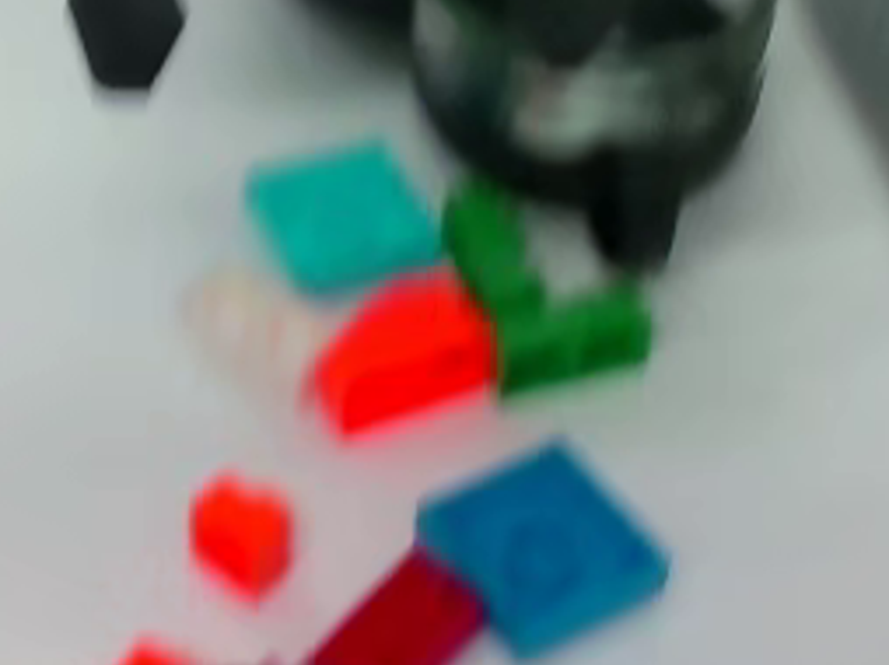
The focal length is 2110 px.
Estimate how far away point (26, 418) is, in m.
0.397
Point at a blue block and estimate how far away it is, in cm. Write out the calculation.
Location: (537, 533)
Edges: (482, 480), (602, 621)
Size in the image = √((602 − 482)² + (621 − 480)²) = 185 px
True size ≈ 3.2 cm
Depth = focal length × true size ÷ size in the image = 2110 × 3.2 ÷ 185 = 36.5 cm
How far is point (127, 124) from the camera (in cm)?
46.6
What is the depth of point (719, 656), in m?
0.359
